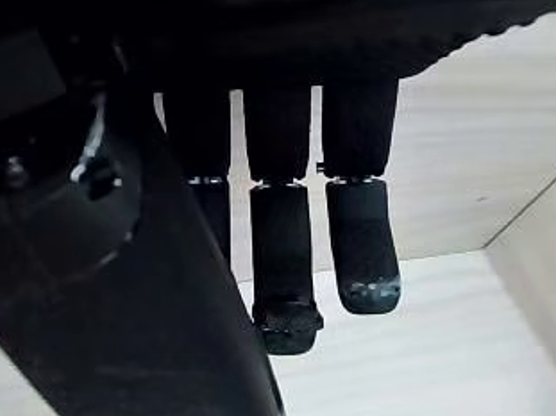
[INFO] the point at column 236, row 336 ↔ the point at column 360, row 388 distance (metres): 0.271
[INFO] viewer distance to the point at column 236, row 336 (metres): 0.082
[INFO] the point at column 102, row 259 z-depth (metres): 0.061
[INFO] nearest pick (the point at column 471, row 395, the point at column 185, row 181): point at column 185, row 181
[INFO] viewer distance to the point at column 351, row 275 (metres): 0.145
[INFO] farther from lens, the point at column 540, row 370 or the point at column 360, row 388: point at column 540, row 370
